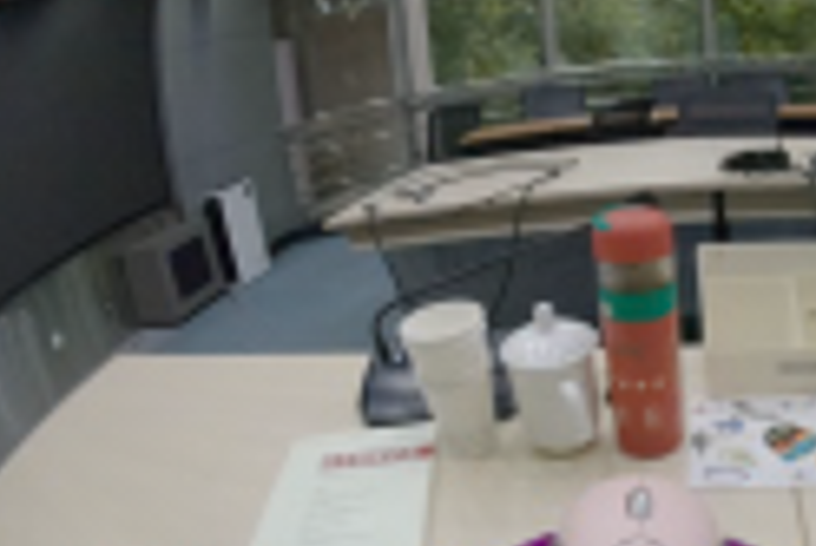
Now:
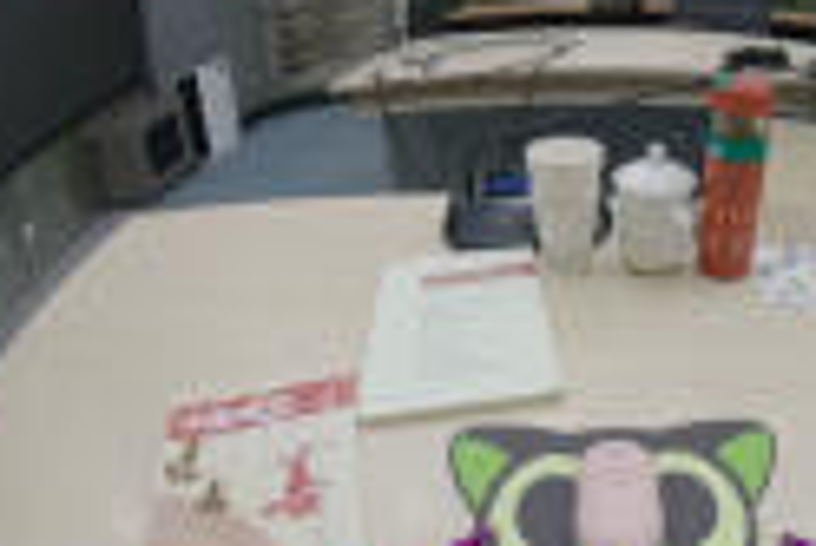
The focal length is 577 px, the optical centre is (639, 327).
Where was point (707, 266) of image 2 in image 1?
[626, 441]
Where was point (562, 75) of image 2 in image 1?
[550, 202]
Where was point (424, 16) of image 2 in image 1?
[445, 138]
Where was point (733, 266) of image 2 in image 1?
[655, 440]
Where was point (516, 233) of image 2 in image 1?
[423, 406]
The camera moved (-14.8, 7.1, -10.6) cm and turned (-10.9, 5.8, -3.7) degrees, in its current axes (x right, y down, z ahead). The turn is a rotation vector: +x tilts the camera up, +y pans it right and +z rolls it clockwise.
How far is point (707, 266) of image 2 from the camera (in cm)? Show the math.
Same point in image 1: (626, 441)
Lens distortion: small
Corrected for the turn = (626, 441) rotated by (10.9, -5.8, 3.7) degrees = (564, 327)
Disparity in x = 564 - 707 = -143 px
Pixels from centre = 564 - 639 = -75 px
Depth = (focal length * move right - pixels from centre * move ahead) / disparity = (577 * (-14.8) - (-75) * (-10.6)) / (-143) = (-8539.6 - 795) / (-143) = -9334.6 / (-143) = 65.3 cm
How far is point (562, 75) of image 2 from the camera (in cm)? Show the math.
Same point in image 1: (550, 202)
Lens distortion: too large to triangulate
Estimated depth ~ 160.5 cm
